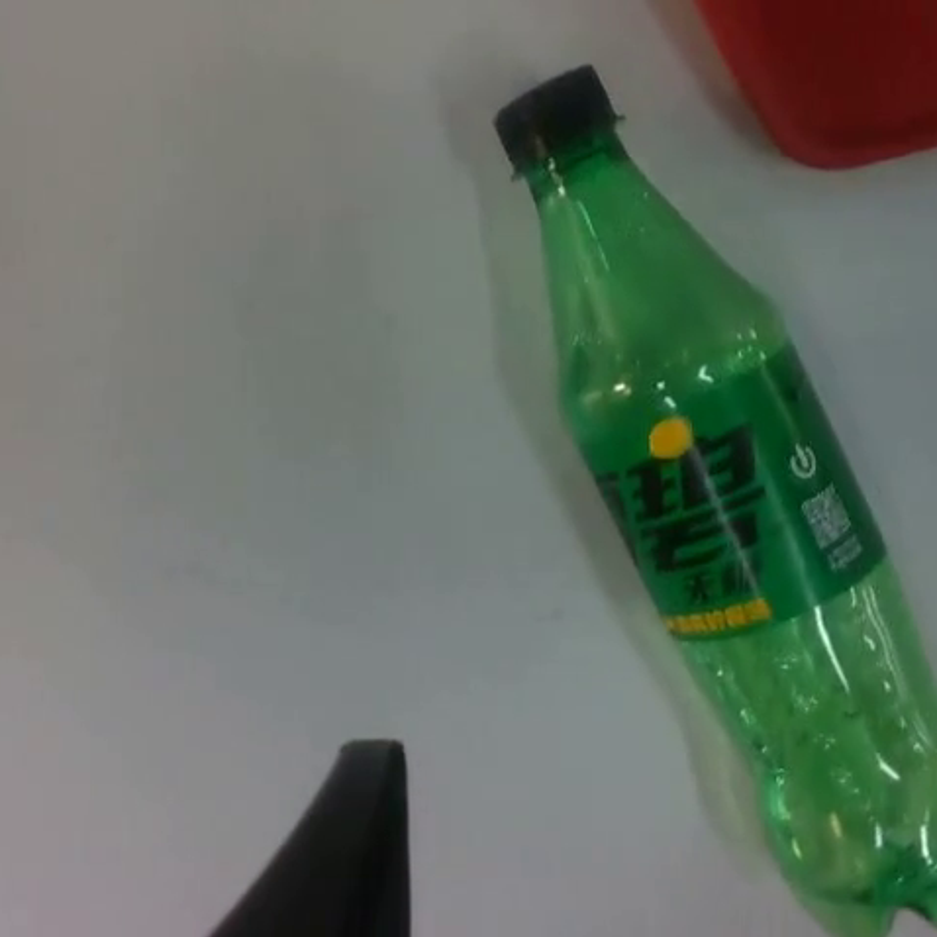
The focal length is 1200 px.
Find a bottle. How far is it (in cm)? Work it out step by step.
Position in the image: (716, 461)
Endpoints: (636, 560), (845, 461)
Span in the image = √((845 − 636)² + (560 − 461)²) = 231 px
Physical span ≈ 6.0 cm
Distance from the camera = focal length × physical span ÷ span in the image = 1200 × 6.0 ÷ 231 = 31.2 cm
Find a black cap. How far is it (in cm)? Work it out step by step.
Position in the image: (563, 108)
Endpoints: (503, 142), (604, 91)
Span in the image = √((604 − 503)² + (142 − 91)²) = 113 px
Physical span ≈ 2.9 cm
Distance from the camera = focal length × physical span ÷ span in the image = 1200 × 2.9 ÷ 113 = 30.8 cm
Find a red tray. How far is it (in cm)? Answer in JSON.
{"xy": [851, 79], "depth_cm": 35.4}
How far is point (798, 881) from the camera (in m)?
0.088
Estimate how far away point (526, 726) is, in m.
0.346
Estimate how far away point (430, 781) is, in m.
0.341
